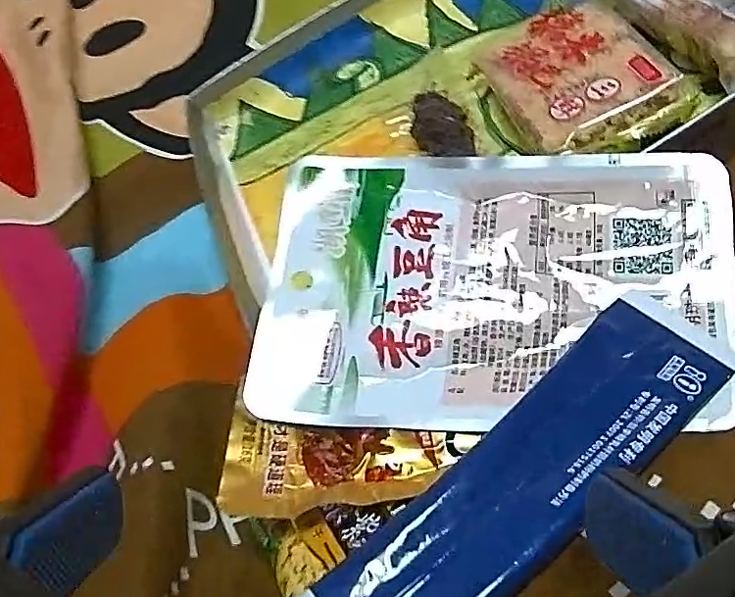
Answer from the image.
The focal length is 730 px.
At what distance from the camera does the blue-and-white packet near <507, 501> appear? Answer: The range from the camera to the blue-and-white packet near <507, 501> is 17.9 cm.
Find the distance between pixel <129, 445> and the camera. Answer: The distance from the camera to pixel <129, 445> is 27.2 cm.
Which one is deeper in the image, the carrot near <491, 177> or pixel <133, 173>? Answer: I can't find the carrot in this picture.
